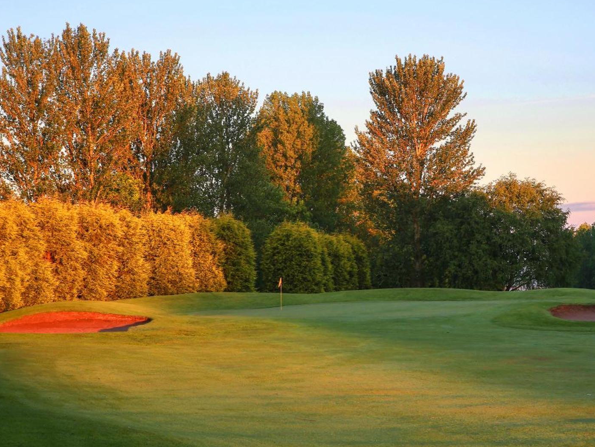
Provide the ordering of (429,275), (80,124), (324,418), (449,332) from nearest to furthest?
(324,418)
(449,332)
(80,124)
(429,275)

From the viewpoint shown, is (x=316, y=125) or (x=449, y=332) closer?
(x=449, y=332)

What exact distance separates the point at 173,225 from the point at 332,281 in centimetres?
1249

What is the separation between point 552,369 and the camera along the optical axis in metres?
11.2

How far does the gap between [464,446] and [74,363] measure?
731 centimetres

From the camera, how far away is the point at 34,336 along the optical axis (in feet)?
49.9

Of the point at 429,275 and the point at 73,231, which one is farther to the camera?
the point at 429,275

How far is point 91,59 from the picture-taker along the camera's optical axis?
42.6 meters

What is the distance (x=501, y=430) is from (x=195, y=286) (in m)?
25.8

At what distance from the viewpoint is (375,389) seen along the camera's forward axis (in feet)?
31.6

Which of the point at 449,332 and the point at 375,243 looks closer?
the point at 449,332

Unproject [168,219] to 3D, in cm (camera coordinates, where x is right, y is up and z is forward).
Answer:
(-555, 19, 3079)

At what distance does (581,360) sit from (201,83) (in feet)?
181

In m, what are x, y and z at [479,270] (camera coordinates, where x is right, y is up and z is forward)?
(13.21, -3.38, 50.34)

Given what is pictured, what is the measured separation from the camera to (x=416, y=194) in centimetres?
5426

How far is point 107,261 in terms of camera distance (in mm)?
27103

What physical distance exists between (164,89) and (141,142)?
12.9 feet

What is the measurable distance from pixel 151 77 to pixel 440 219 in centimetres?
2319

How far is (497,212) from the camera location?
5200cm

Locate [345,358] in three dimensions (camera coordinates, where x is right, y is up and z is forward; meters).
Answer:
(0.87, -2.46, 12.78)

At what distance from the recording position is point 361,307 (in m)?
23.2

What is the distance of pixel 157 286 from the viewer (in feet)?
98.7

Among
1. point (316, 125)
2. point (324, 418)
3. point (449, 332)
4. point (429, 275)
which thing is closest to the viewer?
point (324, 418)
